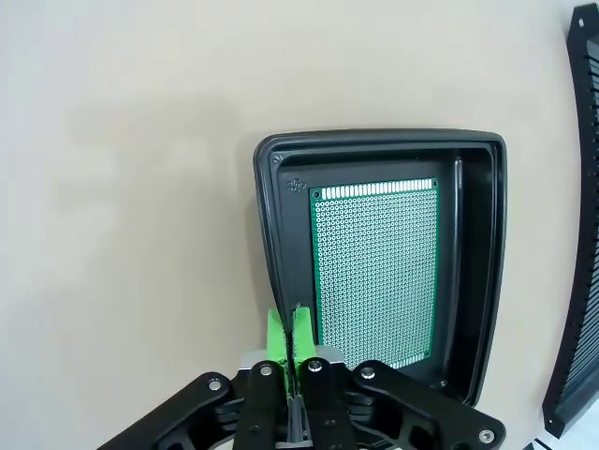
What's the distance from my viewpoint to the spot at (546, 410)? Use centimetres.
29.5 cm.
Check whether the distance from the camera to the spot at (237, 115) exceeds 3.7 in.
Yes.
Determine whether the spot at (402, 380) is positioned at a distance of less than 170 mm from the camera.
Yes.
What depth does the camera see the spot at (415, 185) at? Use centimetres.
16.9 cm.
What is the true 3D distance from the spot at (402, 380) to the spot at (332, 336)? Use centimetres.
7.9 cm.
